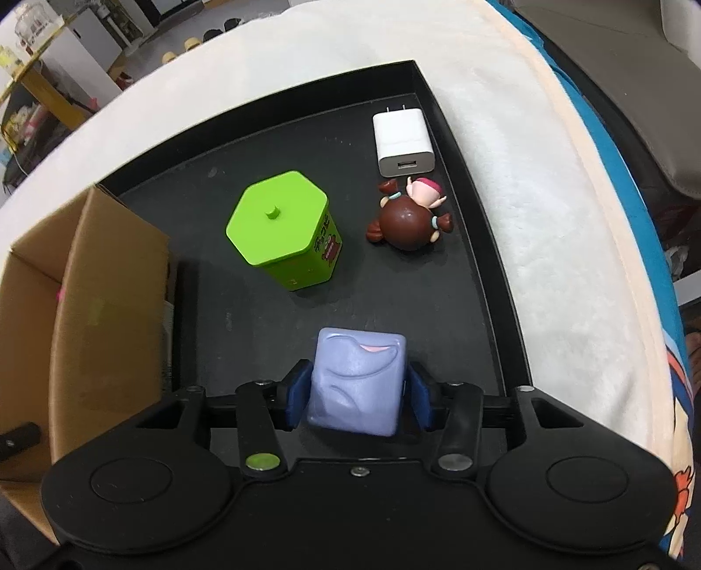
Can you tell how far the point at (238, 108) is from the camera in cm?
22.6
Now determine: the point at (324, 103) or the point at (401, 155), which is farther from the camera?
point at (324, 103)
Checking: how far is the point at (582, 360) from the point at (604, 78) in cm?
33.0
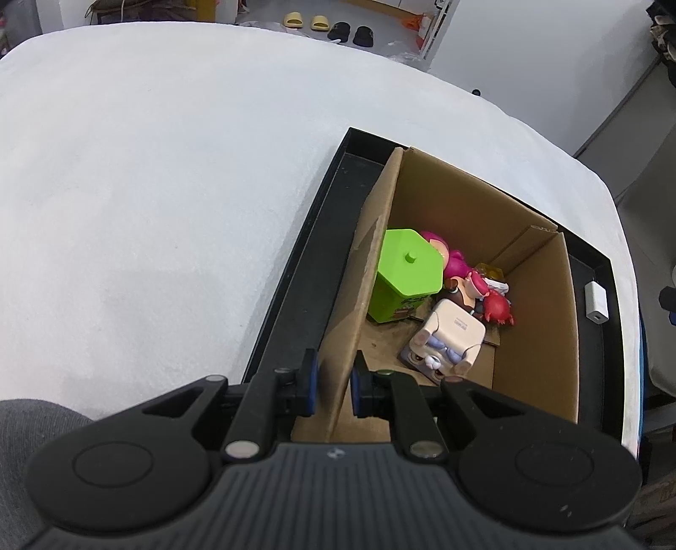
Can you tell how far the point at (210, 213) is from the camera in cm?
24.0
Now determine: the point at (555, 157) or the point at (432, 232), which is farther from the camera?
point at (555, 157)
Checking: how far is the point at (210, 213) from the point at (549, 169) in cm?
49.7
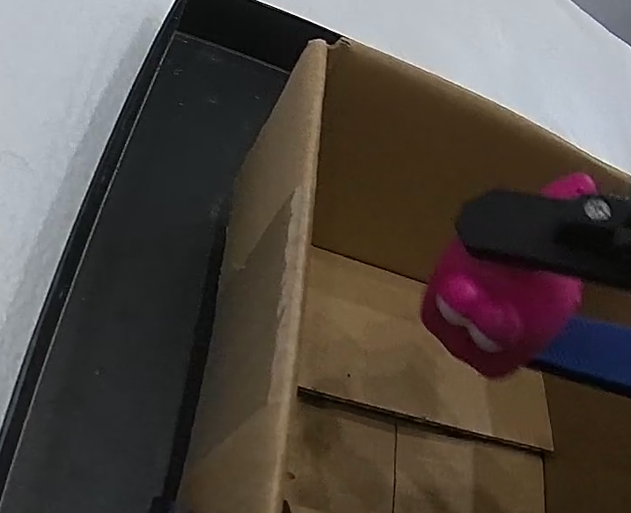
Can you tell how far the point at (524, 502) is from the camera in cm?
22.0
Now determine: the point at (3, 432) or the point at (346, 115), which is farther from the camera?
point at (346, 115)
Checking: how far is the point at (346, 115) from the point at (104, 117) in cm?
9.5
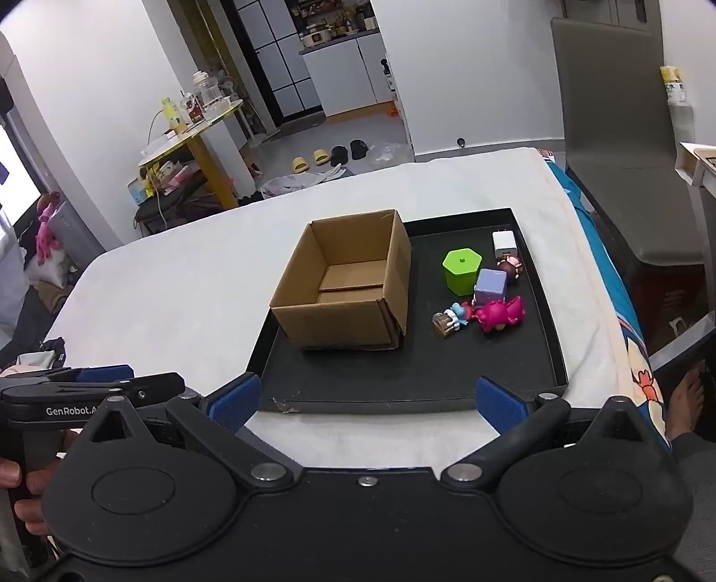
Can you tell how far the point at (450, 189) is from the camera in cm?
66.1
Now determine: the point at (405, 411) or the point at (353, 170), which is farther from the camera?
point at (353, 170)
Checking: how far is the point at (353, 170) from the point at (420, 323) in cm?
155.1
